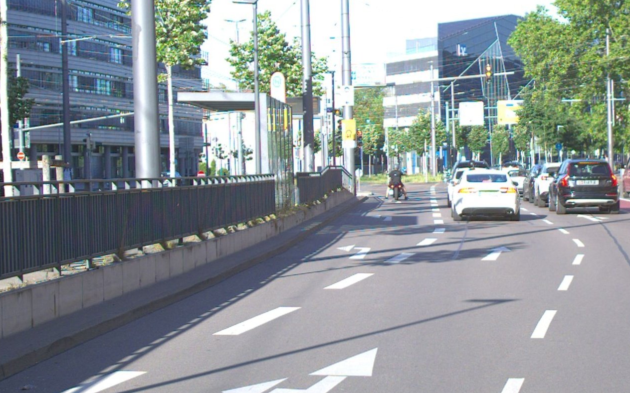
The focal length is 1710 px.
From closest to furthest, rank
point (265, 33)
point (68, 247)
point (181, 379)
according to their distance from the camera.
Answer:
point (181, 379) → point (68, 247) → point (265, 33)

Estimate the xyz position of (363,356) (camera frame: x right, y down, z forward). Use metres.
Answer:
(0.43, 1.41, 15.09)

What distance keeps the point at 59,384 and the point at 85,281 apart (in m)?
4.40

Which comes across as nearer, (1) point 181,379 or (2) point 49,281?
(1) point 181,379

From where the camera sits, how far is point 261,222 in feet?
103

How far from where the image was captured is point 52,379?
44.5ft

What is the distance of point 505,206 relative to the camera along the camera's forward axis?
155ft

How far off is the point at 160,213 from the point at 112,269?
273 centimetres

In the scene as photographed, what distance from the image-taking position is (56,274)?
16.5 m

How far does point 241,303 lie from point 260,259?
6789 mm

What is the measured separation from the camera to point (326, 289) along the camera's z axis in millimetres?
23067

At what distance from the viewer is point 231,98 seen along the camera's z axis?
37.3 metres

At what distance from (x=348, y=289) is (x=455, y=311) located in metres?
3.79

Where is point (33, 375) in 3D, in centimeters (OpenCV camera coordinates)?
(-220, 139, 1341)

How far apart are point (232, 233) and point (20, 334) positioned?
12625mm

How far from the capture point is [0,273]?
1489 cm

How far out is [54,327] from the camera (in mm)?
16085

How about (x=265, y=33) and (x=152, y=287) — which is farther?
(x=265, y=33)

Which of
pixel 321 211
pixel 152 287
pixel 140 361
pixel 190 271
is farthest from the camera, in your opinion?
pixel 321 211

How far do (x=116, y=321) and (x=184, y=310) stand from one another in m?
2.75

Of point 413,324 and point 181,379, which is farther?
point 413,324

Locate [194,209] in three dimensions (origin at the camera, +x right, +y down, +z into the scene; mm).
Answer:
(-1714, 191, 24416)

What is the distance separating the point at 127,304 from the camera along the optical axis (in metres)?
19.1
